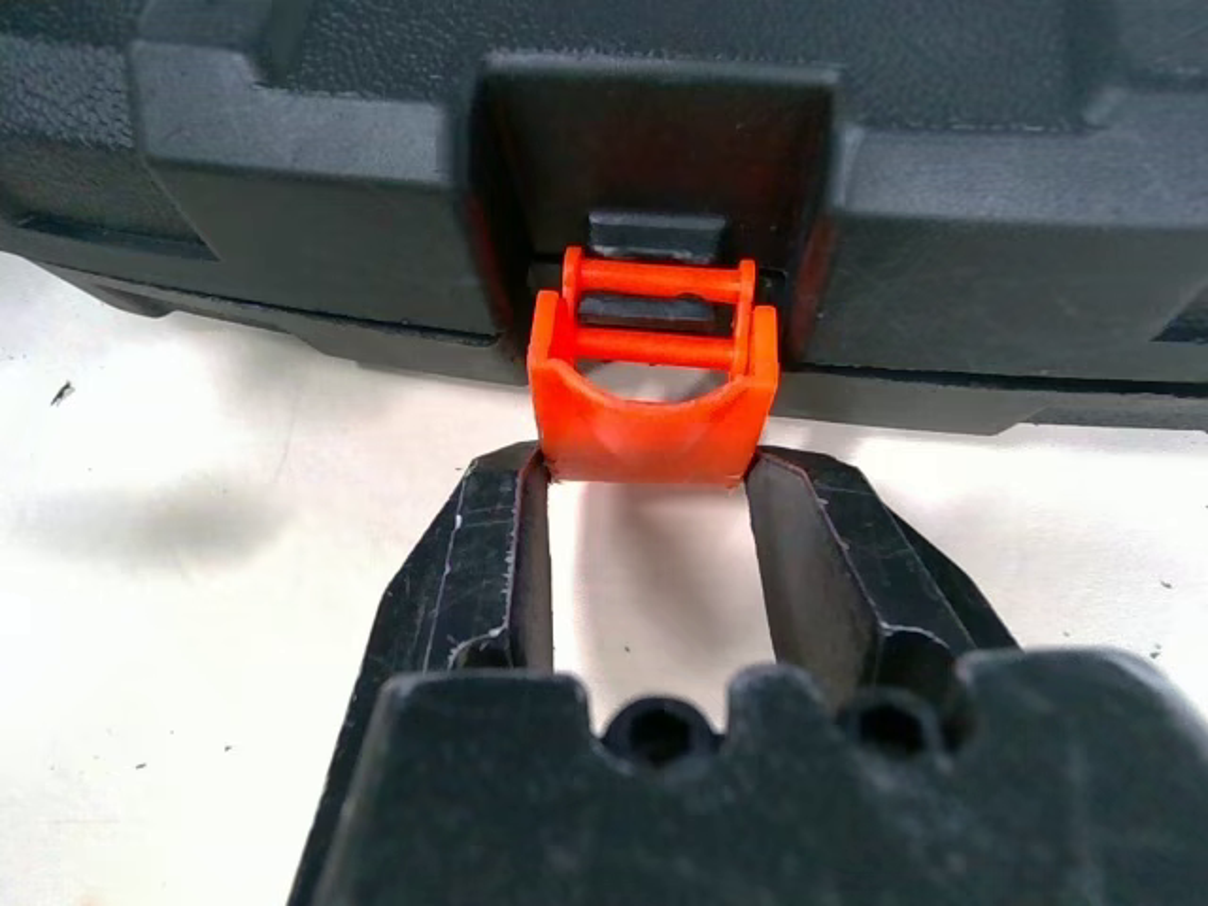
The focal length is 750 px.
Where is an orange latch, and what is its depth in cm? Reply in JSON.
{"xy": [601, 435], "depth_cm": 9.8}
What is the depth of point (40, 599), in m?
0.126
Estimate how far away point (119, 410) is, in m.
0.137
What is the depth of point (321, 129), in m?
0.074
